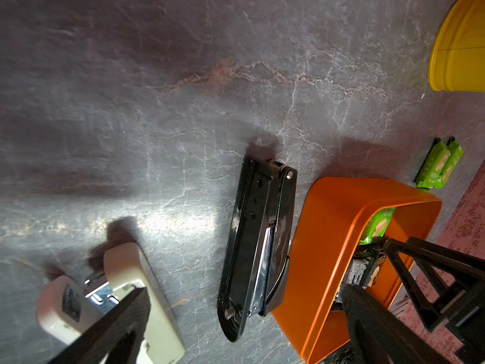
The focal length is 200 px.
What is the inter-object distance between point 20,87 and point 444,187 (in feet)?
2.04

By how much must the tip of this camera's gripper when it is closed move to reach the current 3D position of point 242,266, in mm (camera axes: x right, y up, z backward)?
(-2, -14, -71)

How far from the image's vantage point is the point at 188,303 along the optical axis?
0.18 metres

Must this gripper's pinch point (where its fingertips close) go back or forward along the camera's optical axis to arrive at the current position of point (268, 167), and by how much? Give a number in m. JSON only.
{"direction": "forward", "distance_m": 0.040}

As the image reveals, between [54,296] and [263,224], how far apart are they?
0.404ft

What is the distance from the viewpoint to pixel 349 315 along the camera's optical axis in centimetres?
9.0

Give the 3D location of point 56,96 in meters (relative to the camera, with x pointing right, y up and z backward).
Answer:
(-0.085, 0.036, -0.095)

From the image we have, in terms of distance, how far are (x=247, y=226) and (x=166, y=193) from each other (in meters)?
0.06

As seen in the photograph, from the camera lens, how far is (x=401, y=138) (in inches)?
10.30

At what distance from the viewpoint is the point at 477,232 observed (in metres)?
0.54

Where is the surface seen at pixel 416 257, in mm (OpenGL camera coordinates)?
(179, -73, -207)

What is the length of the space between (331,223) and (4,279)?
217mm

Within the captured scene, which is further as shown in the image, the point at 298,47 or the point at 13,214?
the point at 298,47

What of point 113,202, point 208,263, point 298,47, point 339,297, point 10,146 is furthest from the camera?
point 339,297

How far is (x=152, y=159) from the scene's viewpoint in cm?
12.4

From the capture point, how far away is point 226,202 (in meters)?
0.16

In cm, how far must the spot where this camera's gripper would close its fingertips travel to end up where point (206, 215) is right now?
7.3

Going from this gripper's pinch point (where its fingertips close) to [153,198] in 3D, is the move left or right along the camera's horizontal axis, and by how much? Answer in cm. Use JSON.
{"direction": "left", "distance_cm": 5.9}

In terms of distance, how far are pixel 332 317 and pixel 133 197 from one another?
0.29m

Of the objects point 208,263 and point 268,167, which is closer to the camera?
point 268,167

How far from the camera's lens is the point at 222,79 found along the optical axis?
0.13 m

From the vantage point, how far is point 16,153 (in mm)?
95

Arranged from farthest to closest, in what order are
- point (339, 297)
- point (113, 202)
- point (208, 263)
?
point (339, 297)
point (208, 263)
point (113, 202)

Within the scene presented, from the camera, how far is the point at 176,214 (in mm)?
144

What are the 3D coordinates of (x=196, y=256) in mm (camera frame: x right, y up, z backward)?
(-37, -56, -167)

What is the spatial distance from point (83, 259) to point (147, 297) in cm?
5.9
